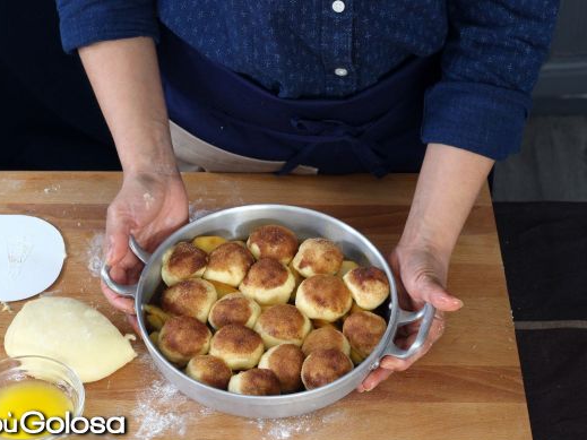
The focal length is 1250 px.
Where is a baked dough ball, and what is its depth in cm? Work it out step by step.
Pixel: (282, 326)
Opposite edges: (253, 326), (311, 325)
Size in pixels = sqrt((311 - 253)^2 + (326 - 325)^2) = 58 px
Actual size ≈ 5.9 cm
Distance = focal length * actual size / size in pixels = 1250 * 5.9 / 58 = 127.2 cm
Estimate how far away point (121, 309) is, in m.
1.324
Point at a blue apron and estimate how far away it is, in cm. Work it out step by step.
Pixel: (303, 120)
Opposite edges: (165, 95), (419, 134)
Size in pixels = sqrt((419 - 165)^2 + (134 - 95)^2) = 257 px
Actual size ≈ 30.2 cm
Distance = focal length * actual size / size in pixels = 1250 * 30.2 / 257 = 146.9 cm
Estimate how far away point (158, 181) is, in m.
1.387
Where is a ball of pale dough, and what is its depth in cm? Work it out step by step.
Pixel: (69, 337)
Opposite edges: (11, 321), (135, 356)
Size in pixels = sqrt((135 - 11)^2 + (356 - 321)^2) = 129 px
Actual size ≈ 13.4 cm
Distance = focal length * actual size / size in pixels = 1250 * 13.4 / 129 = 129.8 cm
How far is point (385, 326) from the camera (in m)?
1.264
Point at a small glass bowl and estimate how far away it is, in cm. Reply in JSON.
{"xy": [19, 374], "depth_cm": 128.1}
